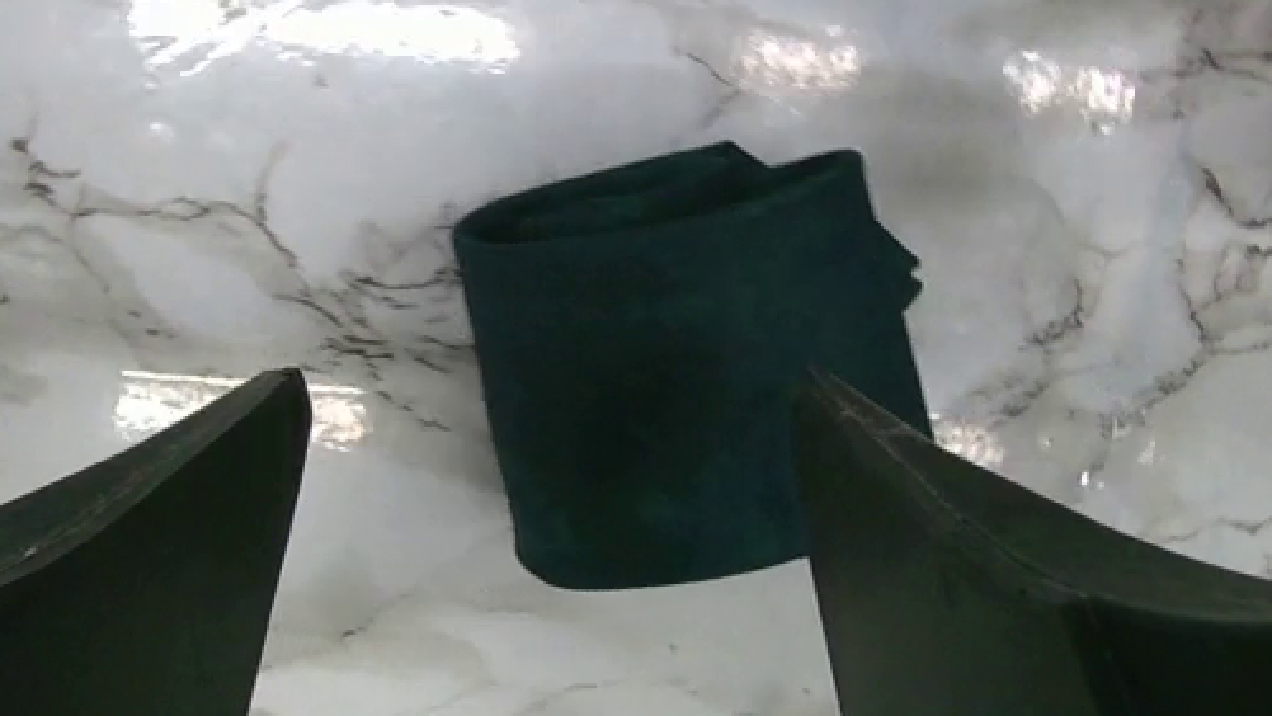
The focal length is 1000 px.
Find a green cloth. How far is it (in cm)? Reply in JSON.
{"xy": [658, 298], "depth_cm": 17.1}
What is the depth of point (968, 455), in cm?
24.5
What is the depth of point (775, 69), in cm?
22.7
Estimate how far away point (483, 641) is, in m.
0.24
